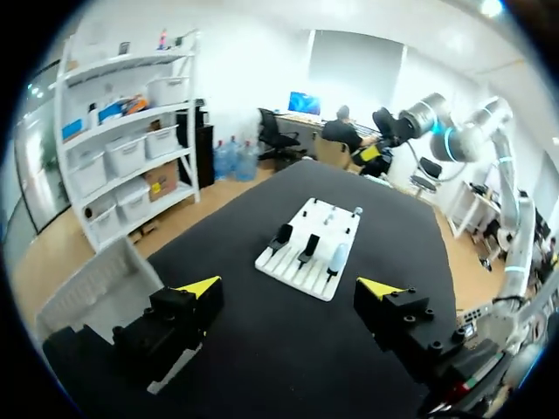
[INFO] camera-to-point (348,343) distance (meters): 0.2
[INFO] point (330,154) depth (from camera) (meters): 1.8
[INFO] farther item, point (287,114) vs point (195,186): point (287,114)
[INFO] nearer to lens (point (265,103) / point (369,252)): point (369,252)
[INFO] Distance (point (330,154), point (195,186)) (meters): 1.4
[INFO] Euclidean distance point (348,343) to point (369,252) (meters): 0.2
